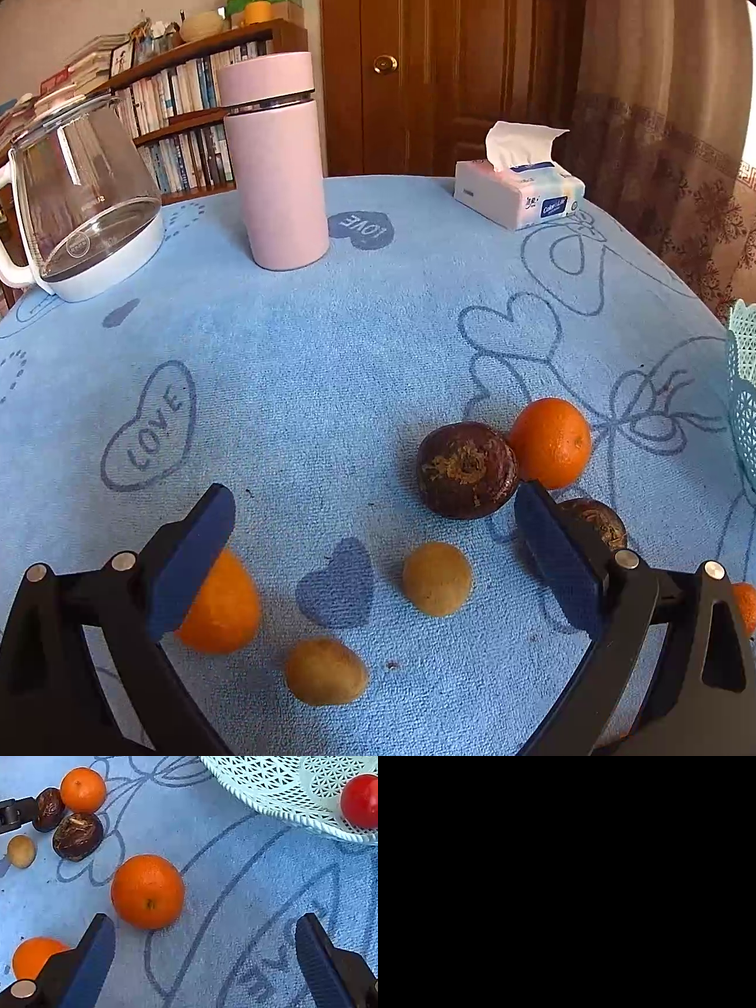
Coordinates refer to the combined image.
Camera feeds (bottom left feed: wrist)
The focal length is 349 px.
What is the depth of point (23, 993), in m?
0.069
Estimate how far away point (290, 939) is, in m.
0.154
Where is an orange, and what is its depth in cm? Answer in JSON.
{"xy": [147, 892], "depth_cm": 16.7}
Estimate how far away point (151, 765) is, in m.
0.298
